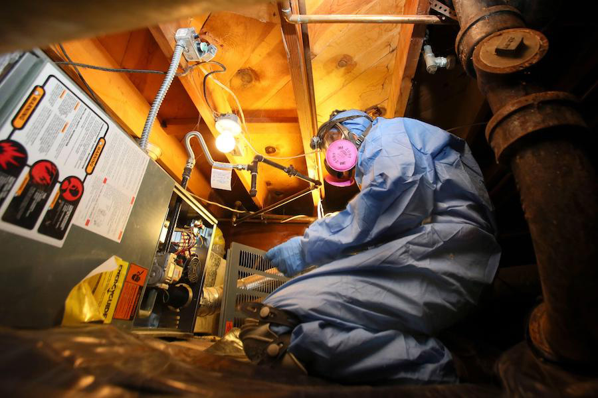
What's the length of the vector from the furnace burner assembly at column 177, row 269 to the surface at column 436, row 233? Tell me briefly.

Around 77.2 cm.

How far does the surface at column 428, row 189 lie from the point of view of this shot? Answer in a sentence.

The camera is 78.5 cm from the surface at column 428, row 189.

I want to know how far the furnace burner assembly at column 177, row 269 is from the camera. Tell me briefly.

Close to 99.5 cm.

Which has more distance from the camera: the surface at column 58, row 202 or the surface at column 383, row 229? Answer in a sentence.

My answer is the surface at column 383, row 229.

